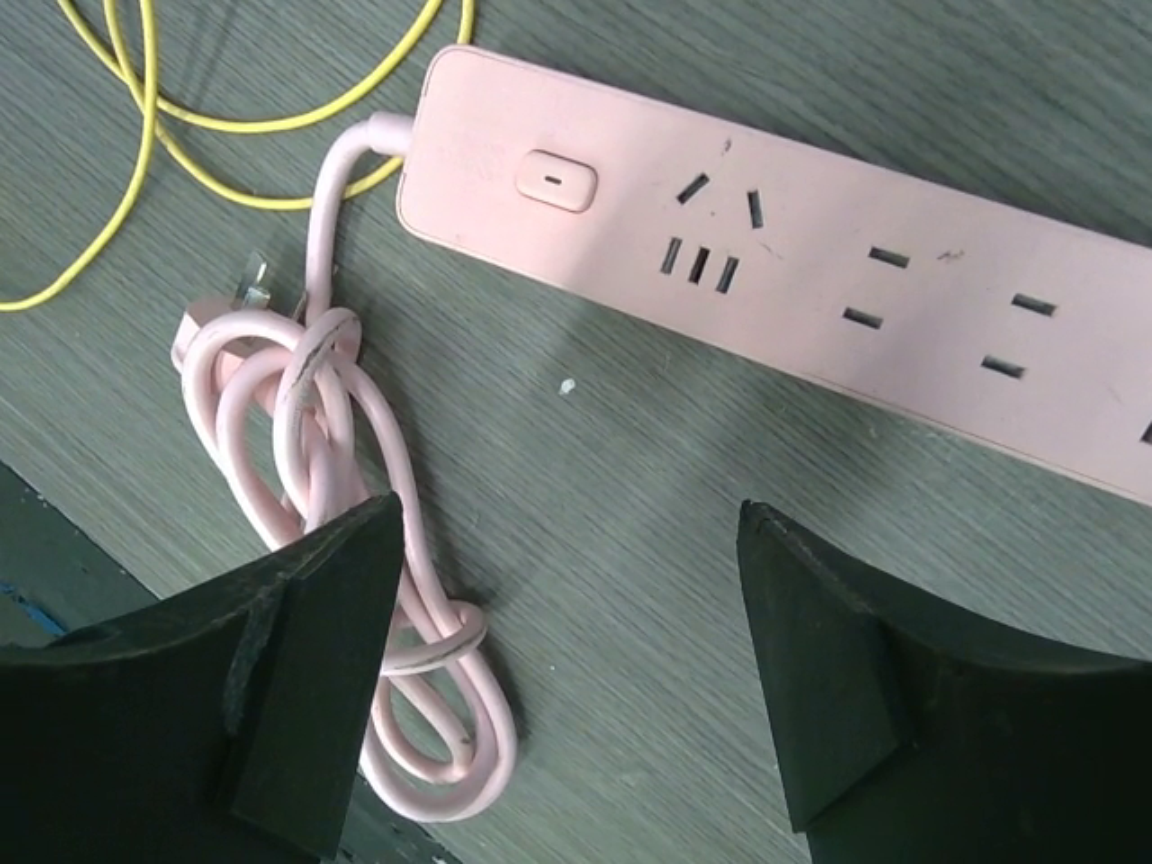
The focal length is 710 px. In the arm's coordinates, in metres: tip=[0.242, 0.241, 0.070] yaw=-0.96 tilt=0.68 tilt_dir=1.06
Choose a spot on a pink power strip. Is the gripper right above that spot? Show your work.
Pink power strip: pixel (990, 323)
Going straight down, the gripper lands at: (632, 445)
Error right in the image ≈ 0.078 m
Error up in the image ≈ 0.042 m
Image right, in the arm's axes = (cos(yaw), sin(yaw)) = (cos(-0.96), sin(-0.96)) = (0.574, -0.819)
Image up, in the arm's axes = (-sin(yaw), cos(yaw)) = (0.819, 0.574)
Move = error right × image right + error up × image up = 0.078 × (0.574, -0.819) + 0.042 × (0.819, 0.574) = (0.079, -0.040) m
New position = tip + move = (0.242, 0.241) + (0.079, -0.040) = (0.321, 0.201) m
Length of the move = √(0.079² + (-0.040)²) = 0.089 m
Lined up (within 0.02 m)? 0.089 ≥ 0.02, so no
